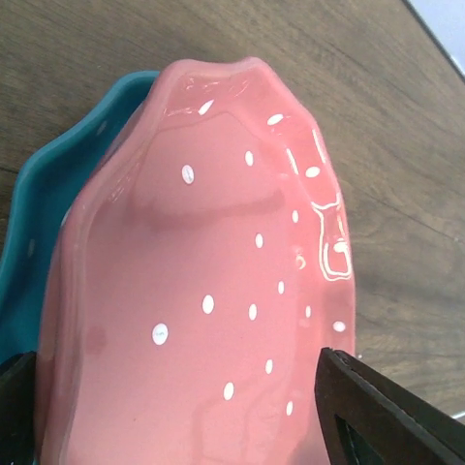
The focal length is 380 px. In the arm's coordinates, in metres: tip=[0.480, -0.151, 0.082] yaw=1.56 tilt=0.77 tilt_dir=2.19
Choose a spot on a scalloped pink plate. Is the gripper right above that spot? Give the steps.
Scalloped pink plate: at (201, 285)
Spot straight below the gripper: (106, 339)
Gap right in the image ≈ 0.046 m
Gap up in the image ≈ 0.013 m
Image right, in the arm's axes = (cos(yaw), sin(yaw)) = (cos(1.56), sin(1.56)) = (0.011, 1.000)
Image up, in the arm's axes = (-sin(yaw), cos(yaw)) = (-1.000, 0.011)
Move = gap right · image right + gap up · image up = 0.046 · (0.011, 1.000) + 0.013 · (-1.000, 0.011) = (-0.012, 0.046) m
Goal = tip + move = (0.480, -0.151) + (-0.012, 0.046) = (0.468, -0.105) m
Distance to move = √((-0.012)² + 0.046²) = 0.048 m
Lined up (within 0.02 m)? 0.048 ≥ 0.02, so no
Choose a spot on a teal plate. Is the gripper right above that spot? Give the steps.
Teal plate: at (52, 176)
Spot straight below the gripper: (106, 339)
Gap right in the image ≈ -0.009 m
Gap up in the image ≈ 0.057 m
Image right, in the arm's axes = (cos(yaw), sin(yaw)) = (cos(1.56), sin(1.56)) = (0.011, 1.000)
Image up, in the arm's axes = (-sin(yaw), cos(yaw)) = (-1.000, 0.011)
Move = gap right · image right + gap up · image up = -0.009 · (0.011, 1.000) + 0.057 · (-1.000, 0.011) = (-0.057, -0.008) m
Goal = tip + move = (0.480, -0.151) + (-0.057, -0.008) = (0.423, -0.159) m
Distance to move = √((-0.057)² + (-0.008)²) = 0.058 m
Lined up (within 0.02 m)? 0.058 ≥ 0.02, so no
